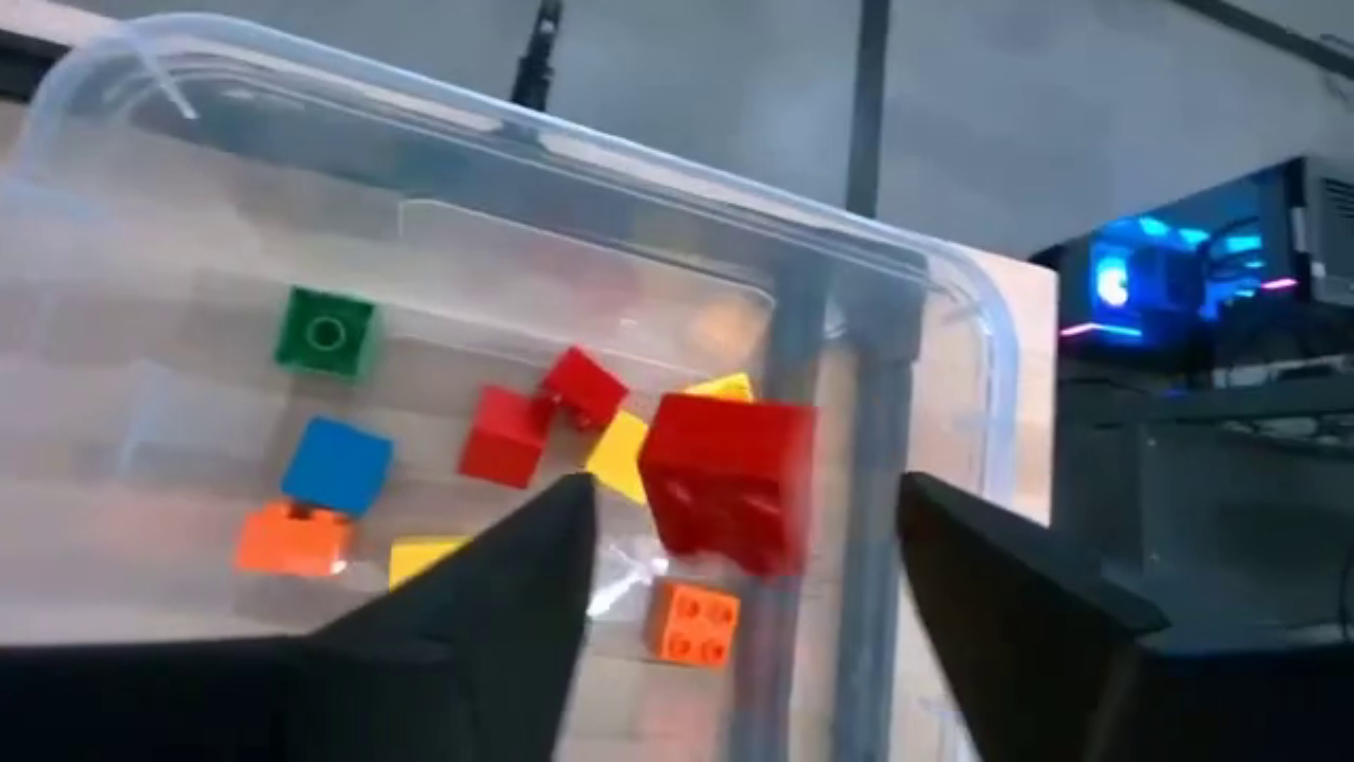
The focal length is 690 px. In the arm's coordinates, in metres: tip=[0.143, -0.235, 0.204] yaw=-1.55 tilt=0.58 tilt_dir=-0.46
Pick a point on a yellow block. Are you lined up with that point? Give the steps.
Yellow block: at (614, 462)
Going straight down, the gripper lands at: (575, 489)
Error right in the image ≈ 0.012 m
Error up in the image ≈ 0.012 m
Image right, in the arm's axes = (cos(yaw), sin(yaw)) = (cos(-1.55), sin(-1.55)) = (0.021, -1.000)
Image up, in the arm's axes = (-sin(yaw), cos(yaw)) = (1.000, 0.021)
Move = error right * image right + error up * image up = 0.012 * (0.021, -1.000) + 0.012 * (1.000, 0.021) = (0.012, -0.012) m
Target = tip + move = (0.143, -0.235) + (0.012, -0.012) = (0.155, -0.247) m
Distance to move = sqrt(0.012^2 + (-0.012)^2) = 0.017 m
Lined up (within 0.02 m)? 0.017 < 0.02, so yes
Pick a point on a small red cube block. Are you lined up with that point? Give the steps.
Small red cube block: at (510, 430)
Going straight down, the gripper lands at: (575, 489)
Error right in the image ≈ -0.031 m
Error up in the image ≈ 0.025 m
Image right, in the arm's axes = (cos(yaw), sin(yaw)) = (cos(-1.55), sin(-1.55)) = (0.021, -1.000)
Image up, in the arm's axes = (-sin(yaw), cos(yaw)) = (1.000, 0.021)
Move = error right * image right + error up * image up = -0.031 * (0.021, -1.000) + 0.025 * (1.000, 0.021) = (0.024, 0.032) m
Target = tip + move = (0.143, -0.235) + (0.024, 0.032) = (0.167, -0.203) m
Distance to move = sqrt(0.024^2 + 0.032^2) = 0.040 m
Lined up (within 0.02 m)? 0.040 >= 0.02, so no
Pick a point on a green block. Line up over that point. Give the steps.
Green block: at (331, 327)
Going straight down, the gripper lands at: (575, 489)
Error right in the image ≈ -0.103 m
Error up in the image ≈ 0.064 m
Image right, in the arm's axes = (cos(yaw), sin(yaw)) = (cos(-1.55), sin(-1.55)) = (0.021, -1.000)
Image up, in the arm's axes = (-sin(yaw), cos(yaw)) = (1.000, 0.021)
Move = error right * image right + error up * image up = -0.103 * (0.021, -1.000) + 0.064 * (1.000, 0.021) = (0.062, 0.104) m
Target = tip + move = (0.143, -0.235) + (0.062, 0.104) = (0.205, -0.131) m
Distance to move = sqrt(0.062^2 + 0.104^2) = 0.121 m
Already lined up (within 0.02 m)? 0.121 >= 0.02, so no
